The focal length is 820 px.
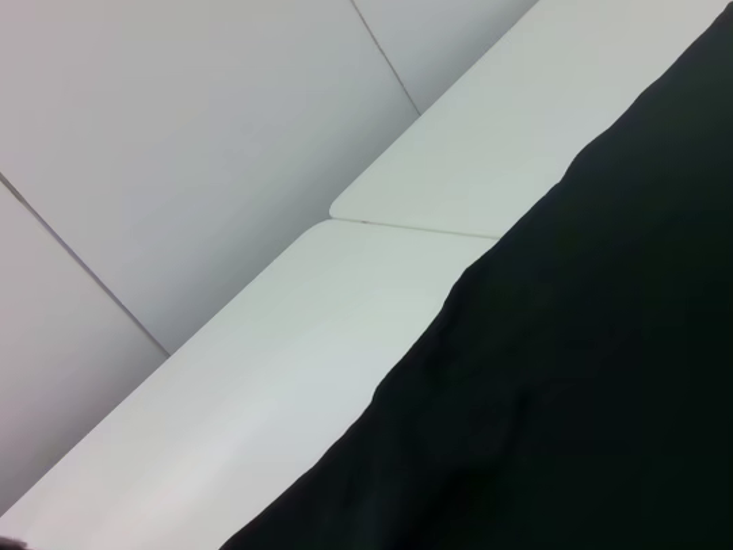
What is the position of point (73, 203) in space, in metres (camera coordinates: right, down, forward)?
(-0.276, -0.067, 0.787)

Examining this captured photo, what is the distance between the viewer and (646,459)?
0.378 m

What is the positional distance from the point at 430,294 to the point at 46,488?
1.205 feet

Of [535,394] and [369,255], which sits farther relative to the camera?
[369,255]

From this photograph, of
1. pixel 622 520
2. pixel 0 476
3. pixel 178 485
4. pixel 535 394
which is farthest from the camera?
pixel 0 476

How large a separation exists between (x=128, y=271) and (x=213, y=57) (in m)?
0.229

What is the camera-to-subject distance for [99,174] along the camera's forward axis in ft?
2.600

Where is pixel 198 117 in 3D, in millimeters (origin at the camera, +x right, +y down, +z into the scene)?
(-168, -158, 827)

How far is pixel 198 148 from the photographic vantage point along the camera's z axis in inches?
32.84

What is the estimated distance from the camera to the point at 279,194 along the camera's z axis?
88.9 cm

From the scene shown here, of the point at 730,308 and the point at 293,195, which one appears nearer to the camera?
the point at 730,308

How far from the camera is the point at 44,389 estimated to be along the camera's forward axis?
808 millimetres

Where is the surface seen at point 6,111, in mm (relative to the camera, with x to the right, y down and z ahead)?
(-318, -145, 741)

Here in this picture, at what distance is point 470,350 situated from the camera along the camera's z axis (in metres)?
0.510

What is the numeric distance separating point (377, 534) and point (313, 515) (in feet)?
0.176

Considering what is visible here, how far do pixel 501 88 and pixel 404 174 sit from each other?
0.137m

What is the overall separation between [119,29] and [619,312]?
544 millimetres

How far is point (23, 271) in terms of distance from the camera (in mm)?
777

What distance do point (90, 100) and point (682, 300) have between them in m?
0.567

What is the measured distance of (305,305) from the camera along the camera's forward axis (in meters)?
0.699

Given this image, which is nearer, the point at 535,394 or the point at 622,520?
the point at 622,520

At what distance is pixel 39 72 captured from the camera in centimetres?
74.8

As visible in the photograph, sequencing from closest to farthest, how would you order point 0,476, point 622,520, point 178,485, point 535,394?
point 622,520
point 535,394
point 178,485
point 0,476
